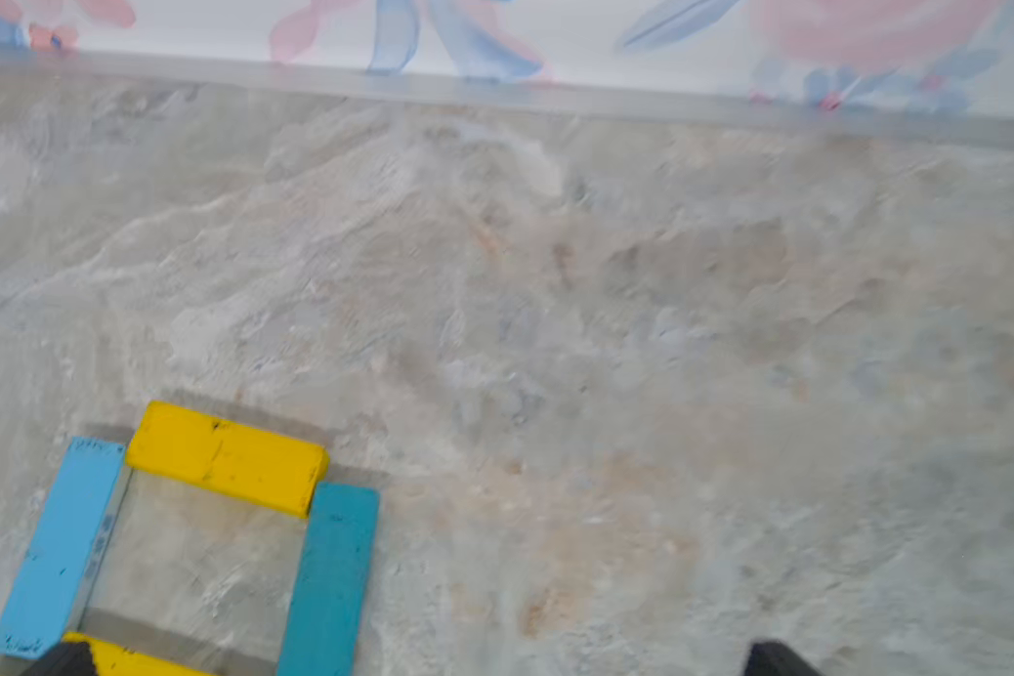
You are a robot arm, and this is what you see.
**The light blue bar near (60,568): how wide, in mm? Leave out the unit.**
32

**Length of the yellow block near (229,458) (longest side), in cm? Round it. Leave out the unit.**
9

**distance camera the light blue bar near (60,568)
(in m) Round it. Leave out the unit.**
0.28

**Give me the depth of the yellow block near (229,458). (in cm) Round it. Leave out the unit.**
31

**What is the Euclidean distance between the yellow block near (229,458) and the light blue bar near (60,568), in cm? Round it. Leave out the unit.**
8

